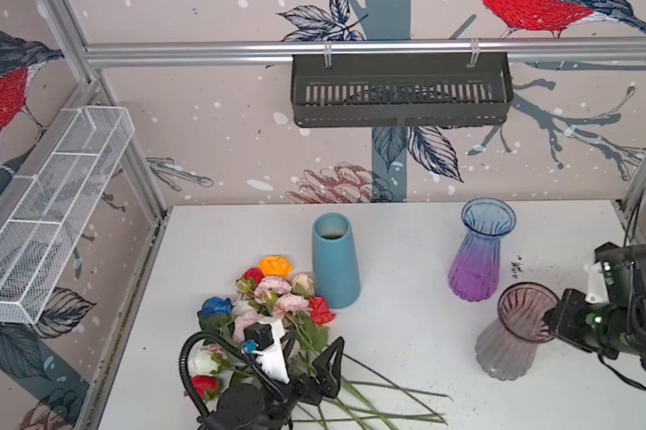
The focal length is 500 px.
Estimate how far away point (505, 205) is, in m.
0.951
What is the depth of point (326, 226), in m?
0.943
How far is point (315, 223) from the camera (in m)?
0.925
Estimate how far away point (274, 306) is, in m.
0.965
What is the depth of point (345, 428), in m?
0.886
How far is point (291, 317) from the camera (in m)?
0.953
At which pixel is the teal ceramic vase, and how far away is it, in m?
(338, 268), 0.933 m
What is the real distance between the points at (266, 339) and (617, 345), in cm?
44.1
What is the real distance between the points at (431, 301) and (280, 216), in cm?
45.5
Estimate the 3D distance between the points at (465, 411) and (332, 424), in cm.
24.3
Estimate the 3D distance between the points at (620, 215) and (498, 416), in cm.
67.7
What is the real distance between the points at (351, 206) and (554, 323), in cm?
73.1
